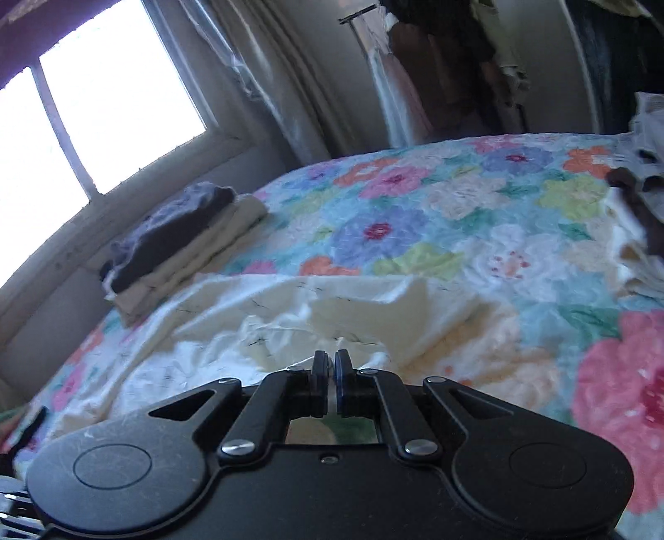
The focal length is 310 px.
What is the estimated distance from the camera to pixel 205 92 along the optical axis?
1197mm

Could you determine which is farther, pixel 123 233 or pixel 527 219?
pixel 123 233

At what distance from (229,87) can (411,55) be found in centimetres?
93.1

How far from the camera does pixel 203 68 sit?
1.142m

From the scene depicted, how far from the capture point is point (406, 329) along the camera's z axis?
0.816 feet

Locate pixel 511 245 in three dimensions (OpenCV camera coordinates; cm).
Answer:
(20.3, -5.2, 30.3)

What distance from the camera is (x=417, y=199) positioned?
48.1 centimetres

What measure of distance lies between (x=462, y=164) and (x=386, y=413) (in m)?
0.585

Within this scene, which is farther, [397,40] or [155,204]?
[155,204]

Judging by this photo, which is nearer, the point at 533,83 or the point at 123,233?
the point at 533,83

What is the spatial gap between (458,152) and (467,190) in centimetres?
21.7

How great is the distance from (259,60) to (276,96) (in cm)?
20.8

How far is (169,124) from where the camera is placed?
1178mm

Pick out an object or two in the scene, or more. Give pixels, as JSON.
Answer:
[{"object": "dress", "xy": [257, 324]}, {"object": "window", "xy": [96, 108]}]

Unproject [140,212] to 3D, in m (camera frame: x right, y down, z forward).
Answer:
(-0.790, -0.333, 1.112)

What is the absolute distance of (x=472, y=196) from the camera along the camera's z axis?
0.419m

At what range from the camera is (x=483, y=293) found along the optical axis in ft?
0.868

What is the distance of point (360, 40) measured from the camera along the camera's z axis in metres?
0.883
